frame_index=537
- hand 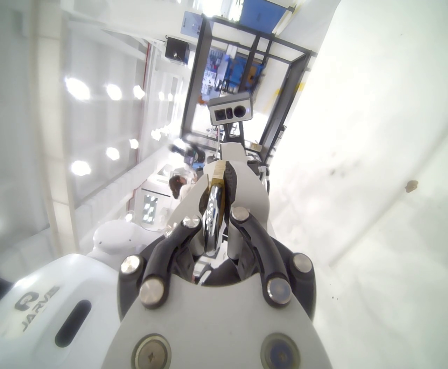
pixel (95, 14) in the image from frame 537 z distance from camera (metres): 3.04
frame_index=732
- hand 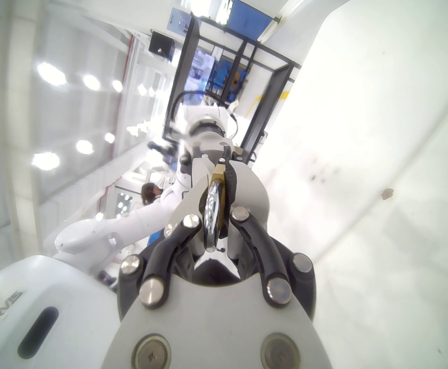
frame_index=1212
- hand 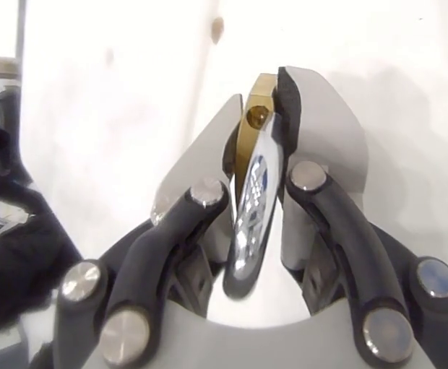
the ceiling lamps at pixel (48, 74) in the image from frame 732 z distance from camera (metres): 2.87
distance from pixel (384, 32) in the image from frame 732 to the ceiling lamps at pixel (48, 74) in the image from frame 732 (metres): 4.63
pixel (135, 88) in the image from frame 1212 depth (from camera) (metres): 0.26
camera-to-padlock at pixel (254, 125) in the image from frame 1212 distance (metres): 0.11
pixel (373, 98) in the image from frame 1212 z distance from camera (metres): 0.12
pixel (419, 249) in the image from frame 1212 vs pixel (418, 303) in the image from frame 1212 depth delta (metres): 0.05
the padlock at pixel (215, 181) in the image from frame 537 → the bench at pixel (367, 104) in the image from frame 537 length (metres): 0.29
